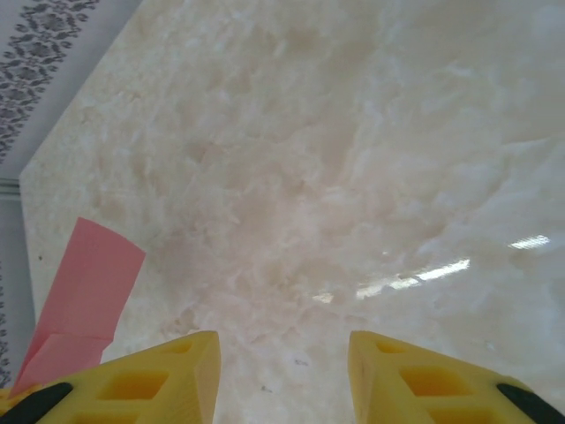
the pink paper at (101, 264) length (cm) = 12
